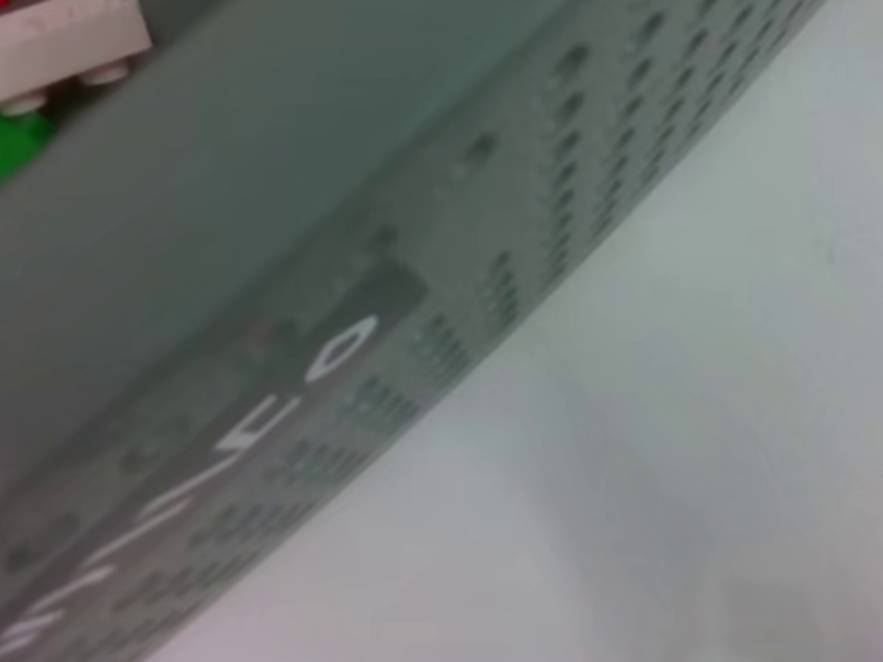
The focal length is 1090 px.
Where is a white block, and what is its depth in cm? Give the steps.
Location: (83, 33)
Opposite edges: (32, 5), (57, 80)
Size in pixels = √((57 - 32)² + (80 - 5)²) = 79 px
Real size ≈ 1.4 cm
Distance from the camera = focal length · real size / size in pixels = 1090 · 1.4 / 79 = 19.3 cm
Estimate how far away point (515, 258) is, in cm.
12.9
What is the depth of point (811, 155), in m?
0.206
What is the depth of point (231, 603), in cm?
19.3
